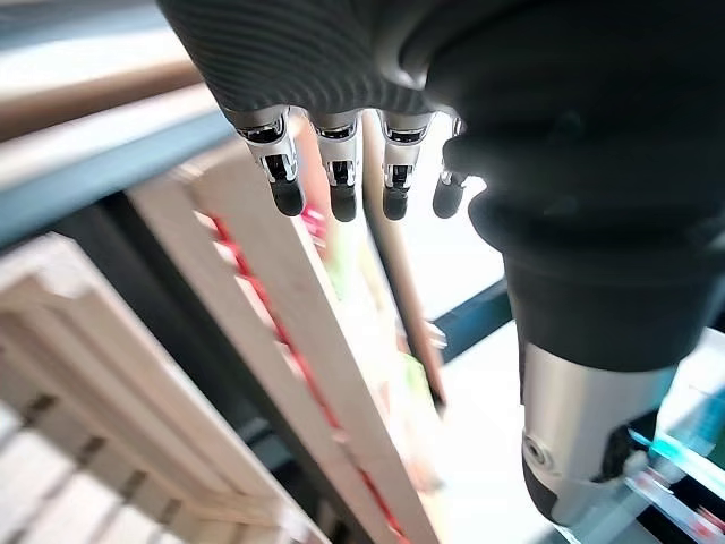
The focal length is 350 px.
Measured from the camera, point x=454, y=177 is 15.0 cm away.
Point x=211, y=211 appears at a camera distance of 30.2 cm.
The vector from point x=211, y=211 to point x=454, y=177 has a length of 22.9 cm.
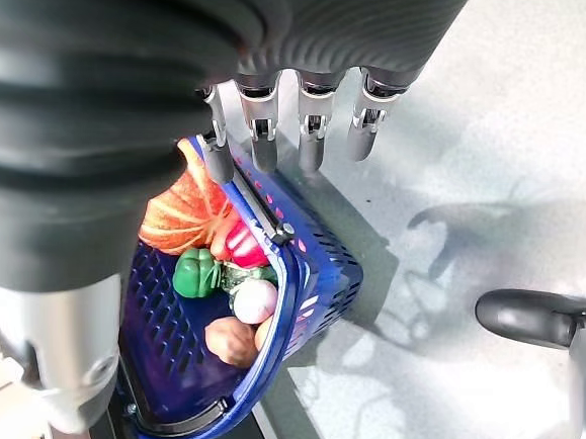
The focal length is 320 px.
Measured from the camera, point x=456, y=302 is 52.6 cm away.
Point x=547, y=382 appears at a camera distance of 46.0 cm.
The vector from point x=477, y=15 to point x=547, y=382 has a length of 56.8 cm.
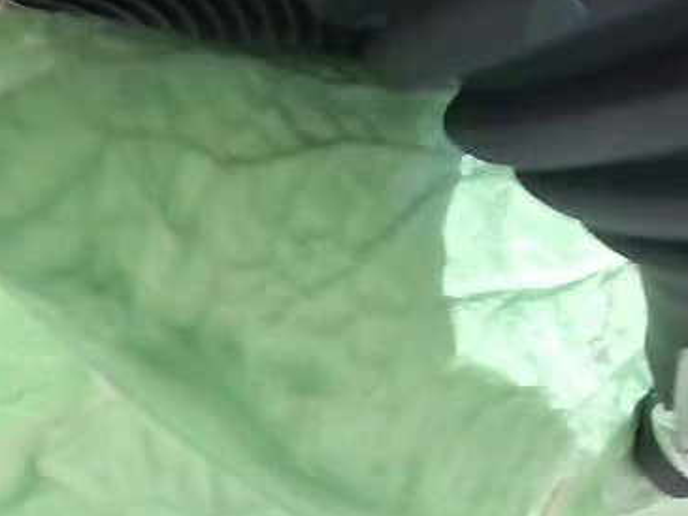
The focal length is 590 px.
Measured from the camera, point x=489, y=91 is 6.9 cm away.
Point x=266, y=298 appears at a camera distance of 7.9 cm.
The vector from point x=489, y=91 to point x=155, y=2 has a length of 4.1 cm.
